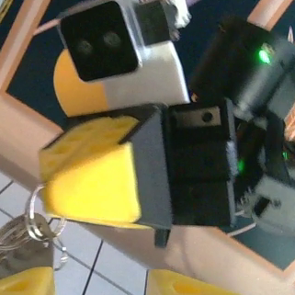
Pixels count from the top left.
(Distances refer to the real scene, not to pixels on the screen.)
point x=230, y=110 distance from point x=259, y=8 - 49 cm
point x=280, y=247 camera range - 75 cm
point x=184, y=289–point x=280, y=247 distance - 73 cm
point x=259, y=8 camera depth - 63 cm
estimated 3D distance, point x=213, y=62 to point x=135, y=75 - 7 cm
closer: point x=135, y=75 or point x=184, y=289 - Point x=184, y=289
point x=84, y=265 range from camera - 58 cm
